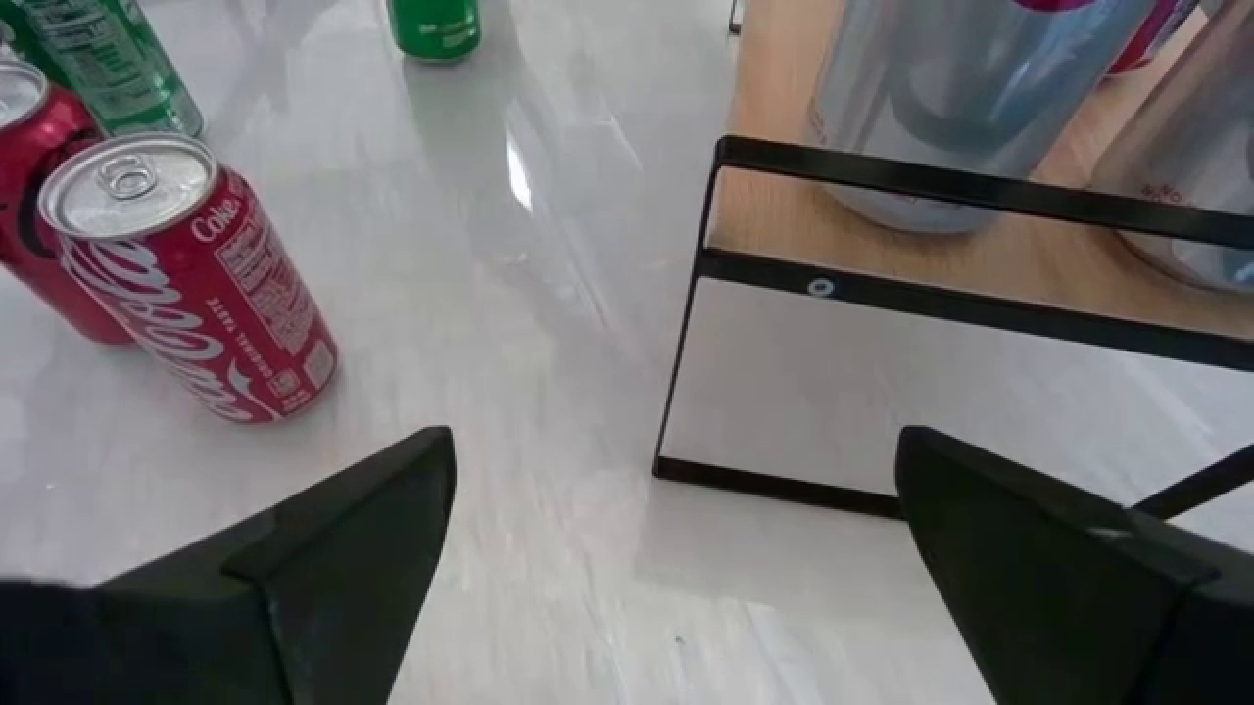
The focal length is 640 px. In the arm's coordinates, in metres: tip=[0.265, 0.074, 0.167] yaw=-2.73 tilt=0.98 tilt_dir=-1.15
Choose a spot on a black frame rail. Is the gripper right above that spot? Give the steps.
Black frame rail: pixel (741, 153)
Going straight down, the gripper lands at: (659, 651)
Gap right in the image ≈ 0.017 m
Gap up in the image ≈ 0.081 m
Image right, in the arm's axes = (cos(yaw), sin(yaw)) = (cos(-2.73), sin(-2.73)) = (-0.916, -0.400)
Image up, in the arm's axes = (-sin(yaw), cos(yaw)) = (0.400, -0.916)
Move = gap right * image right + gap up * image up = 0.017 * (-0.916, -0.400) + 0.081 * (0.400, -0.916) = (0.017, -0.081) m
New position = tip + move = (0.265, 0.074) + (0.017, -0.081) = (0.282, -0.007) m
Distance to move = sqrt(0.017^2 + (-0.081)^2) = 0.083 m
Lined up (within 0.02 m)? 0.083 >= 0.02, so no
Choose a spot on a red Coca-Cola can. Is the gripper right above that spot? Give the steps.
Red Coca-Cola can: pixel (171, 247)
Going straight down, the gripper lands at: (659, 651)
Gap right in the image ≈ -0.165 m
Gap up in the image ≈ 0.102 m
Image right, in the arm's axes = (cos(yaw), sin(yaw)) = (cos(-2.73), sin(-2.73)) = (-0.916, -0.400)
Image up, in the arm's axes = (-sin(yaw), cos(yaw)) = (0.400, -0.916)
Move = gap right * image right + gap up * image up = -0.165 * (-0.916, -0.400) + 0.102 * (0.400, -0.916) = (0.192, -0.027) m
New position = tip + move = (0.265, 0.074) + (0.192, -0.027) = (0.457, 0.047) m
Distance to move = sqrt(0.192^2 + (-0.027)^2) = 0.194 m
Lined up (within 0.02 m)? 0.194 >= 0.02, so no
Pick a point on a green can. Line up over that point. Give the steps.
Green can: pixel (437, 32)
Going straight down, the gripper lands at: (659, 651)
Gap right in the image ≈ -0.150 m
Gap up in the image ≈ 0.401 m
Image right, in the arm's axes = (cos(yaw), sin(yaw)) = (cos(-2.73), sin(-2.73)) = (-0.916, -0.400)
Image up, in the arm's axes = (-sin(yaw), cos(yaw)) = (0.400, -0.916)
Move = gap right * image right + gap up * image up = -0.150 * (-0.916, -0.400) + 0.401 * (0.400, -0.916) = (0.298, -0.307) m
New position = tip + move = (0.265, 0.074) + (0.298, -0.307) = (0.563, -0.233) m
Distance to move = sqrt(0.298^2 + (-0.307)^2) = 0.428 m
Already lined up (within 0.02 m)? 0.428 >= 0.02, so no
